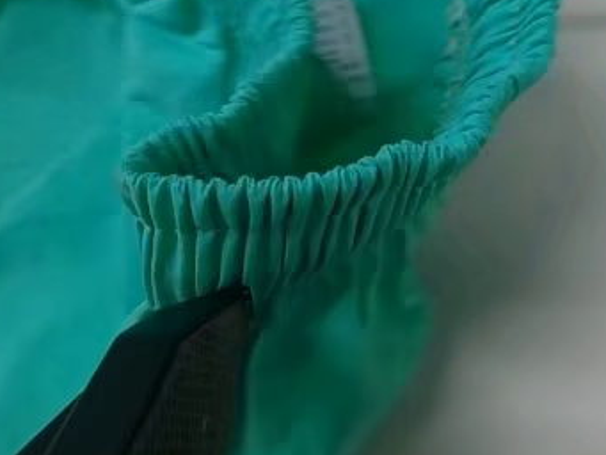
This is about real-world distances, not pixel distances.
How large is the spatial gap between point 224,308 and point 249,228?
1.1 cm

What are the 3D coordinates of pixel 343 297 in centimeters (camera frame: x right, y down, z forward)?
(0.7, 1.1, 11.2)

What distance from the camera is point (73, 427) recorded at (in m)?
0.07

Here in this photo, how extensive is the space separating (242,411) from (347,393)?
1.7cm

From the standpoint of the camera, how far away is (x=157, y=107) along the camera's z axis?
162 mm

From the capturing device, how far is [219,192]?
0.09 metres

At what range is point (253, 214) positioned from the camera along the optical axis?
0.301 feet

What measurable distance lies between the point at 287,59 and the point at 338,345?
0.05m

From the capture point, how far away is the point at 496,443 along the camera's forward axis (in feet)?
0.40

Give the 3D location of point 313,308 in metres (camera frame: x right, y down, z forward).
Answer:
(0.002, 0.013, 0.110)

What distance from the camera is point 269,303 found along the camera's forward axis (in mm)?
104

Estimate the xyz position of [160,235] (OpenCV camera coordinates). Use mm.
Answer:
(-18, 1, 94)

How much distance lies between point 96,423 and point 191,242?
0.03 metres

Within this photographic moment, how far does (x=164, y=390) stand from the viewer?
0.07 m

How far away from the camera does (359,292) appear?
0.11 m

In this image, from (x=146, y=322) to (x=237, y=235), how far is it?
1.6 centimetres

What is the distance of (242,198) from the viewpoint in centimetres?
9.0

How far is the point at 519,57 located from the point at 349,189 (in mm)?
42
